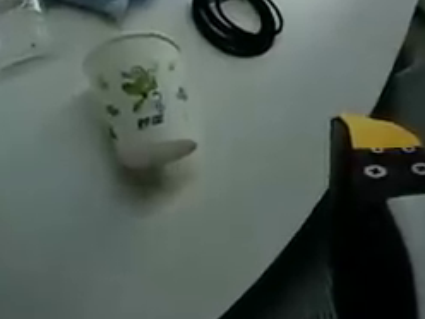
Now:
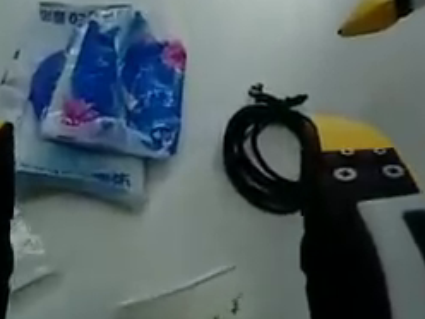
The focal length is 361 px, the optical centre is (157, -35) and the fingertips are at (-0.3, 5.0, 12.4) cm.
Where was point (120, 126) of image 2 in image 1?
out of view
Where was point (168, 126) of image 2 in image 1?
out of view
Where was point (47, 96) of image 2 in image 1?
out of view
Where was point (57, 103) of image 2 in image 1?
out of view
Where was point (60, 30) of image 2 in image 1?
out of view
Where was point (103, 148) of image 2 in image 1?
out of view
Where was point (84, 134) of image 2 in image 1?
out of view
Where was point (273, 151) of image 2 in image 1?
[234, 14]
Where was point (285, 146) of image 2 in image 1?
[246, 15]
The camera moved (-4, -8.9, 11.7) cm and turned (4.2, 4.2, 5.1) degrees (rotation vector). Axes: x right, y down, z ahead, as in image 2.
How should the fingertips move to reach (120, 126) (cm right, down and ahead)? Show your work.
Match in image 1: out of view, so can't triangulate
Depth ≈ 23.0 cm
Right of the camera ≈ -2.5 cm
Down from the camera ≈ 11.0 cm
Offset = (right, down, depth) − fingertips = (-2.5, 11.0, 23.0) − (-0.3, 5.0, 12.4) = (-2.2, 6.0, 10.6) cm
Between the fingers? no
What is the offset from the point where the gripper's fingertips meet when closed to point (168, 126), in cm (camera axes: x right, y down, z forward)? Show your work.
Match in image 1: out of view, so can't triangulate
Depth ≈ 26.5 cm
Right of the camera ≈ 0.9 cm
Down from the camera ≈ 12.6 cm
Offset = (right, down, depth) − fingertips = (0.9, 12.6, 26.5) − (-0.3, 5.0, 12.4) = (1.2, 7.6, 14.1) cm
Between the fingers? no
